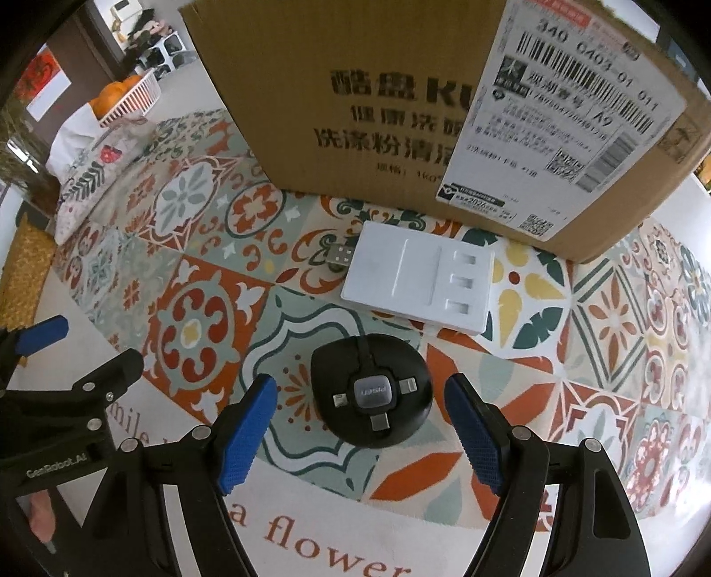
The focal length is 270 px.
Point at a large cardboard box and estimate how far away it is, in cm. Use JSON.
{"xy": [400, 97], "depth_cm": 8.5}
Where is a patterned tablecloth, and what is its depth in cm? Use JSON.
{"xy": [200, 248], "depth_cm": 18.0}
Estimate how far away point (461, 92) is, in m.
0.07
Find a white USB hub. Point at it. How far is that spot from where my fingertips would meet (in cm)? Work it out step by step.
Where the fingertips would meet: at (361, 381), depth ≈ 12.9 cm
White USB hub: at (420, 277), depth ≈ 13.7 cm
Ahead = object depth − fingertip depth = 13.7 − 12.9 = 0.8 cm
Right of the fingertips ≈ 3.0 cm
Down from the fingertips ≈ -5.1 cm
Distance = √(ahead² + right² + down²) = √(0.8² + 3.0² + (-5.1)²) = 6.0 cm
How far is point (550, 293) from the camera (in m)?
0.14
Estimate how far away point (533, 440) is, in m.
0.07
